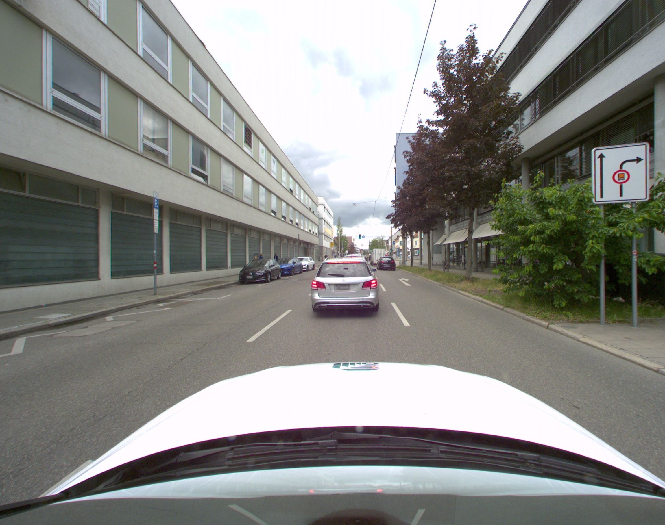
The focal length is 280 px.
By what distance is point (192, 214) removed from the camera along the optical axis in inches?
674

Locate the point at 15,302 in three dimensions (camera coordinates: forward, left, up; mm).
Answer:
(8732, 9021, -1126)

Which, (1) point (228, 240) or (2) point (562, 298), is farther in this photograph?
(1) point (228, 240)

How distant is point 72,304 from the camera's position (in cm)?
972

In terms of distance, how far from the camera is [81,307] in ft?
29.4

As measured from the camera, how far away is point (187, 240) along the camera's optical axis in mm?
16552

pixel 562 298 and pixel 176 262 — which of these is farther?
pixel 176 262

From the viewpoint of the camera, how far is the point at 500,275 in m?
7.83

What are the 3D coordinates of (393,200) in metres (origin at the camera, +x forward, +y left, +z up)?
(32.27, -7.19, 7.21)

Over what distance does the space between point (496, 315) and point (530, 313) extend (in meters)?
0.79

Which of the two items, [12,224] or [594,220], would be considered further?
[12,224]

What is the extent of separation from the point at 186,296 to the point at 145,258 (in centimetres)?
333

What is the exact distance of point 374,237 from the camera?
61.6 metres

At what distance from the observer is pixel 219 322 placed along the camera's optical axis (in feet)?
22.9

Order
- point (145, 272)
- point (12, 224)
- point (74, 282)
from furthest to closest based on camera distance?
point (145, 272) > point (74, 282) > point (12, 224)

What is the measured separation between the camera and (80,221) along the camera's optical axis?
10612 millimetres

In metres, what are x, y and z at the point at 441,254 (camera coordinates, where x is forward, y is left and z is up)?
(39.89, -16.04, 1.15)

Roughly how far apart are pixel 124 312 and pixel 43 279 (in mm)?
2992

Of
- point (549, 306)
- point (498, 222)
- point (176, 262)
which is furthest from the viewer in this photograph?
point (176, 262)

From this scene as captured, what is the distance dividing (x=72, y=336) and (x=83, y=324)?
1462 mm

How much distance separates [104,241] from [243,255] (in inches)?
502

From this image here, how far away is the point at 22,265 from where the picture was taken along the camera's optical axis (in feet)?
29.4

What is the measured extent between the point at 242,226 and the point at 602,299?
74.6 feet
